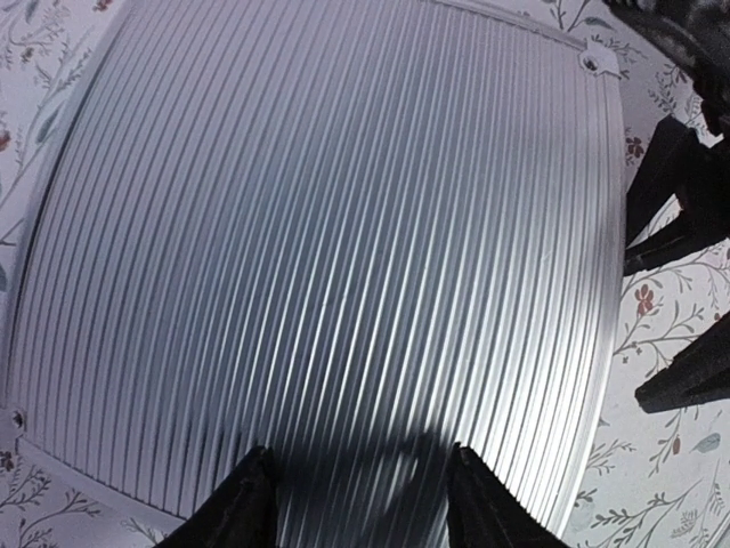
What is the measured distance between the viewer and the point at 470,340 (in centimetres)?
10.0

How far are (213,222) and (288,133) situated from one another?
0.109 feet

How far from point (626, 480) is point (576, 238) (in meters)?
0.152

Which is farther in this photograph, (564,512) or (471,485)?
(564,512)

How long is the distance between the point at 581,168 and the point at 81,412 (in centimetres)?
17.6

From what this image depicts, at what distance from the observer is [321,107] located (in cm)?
10.8

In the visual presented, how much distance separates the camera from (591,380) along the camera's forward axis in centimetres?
10.0

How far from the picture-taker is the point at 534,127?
0.109 meters

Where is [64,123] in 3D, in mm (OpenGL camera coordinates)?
(-108, 53, -106)

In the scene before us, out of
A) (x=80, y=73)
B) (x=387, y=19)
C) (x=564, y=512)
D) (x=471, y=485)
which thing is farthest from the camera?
(x=80, y=73)

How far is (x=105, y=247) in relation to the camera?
10.2cm

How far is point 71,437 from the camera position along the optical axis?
0.093m

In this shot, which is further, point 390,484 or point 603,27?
point 603,27

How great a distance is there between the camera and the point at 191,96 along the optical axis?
0.109 metres

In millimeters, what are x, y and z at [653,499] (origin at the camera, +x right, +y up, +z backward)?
(166, -132, -151)

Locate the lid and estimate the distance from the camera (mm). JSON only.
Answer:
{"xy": [319, 251], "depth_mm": 102}

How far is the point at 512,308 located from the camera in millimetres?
101

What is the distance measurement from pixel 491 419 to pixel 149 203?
11.6cm
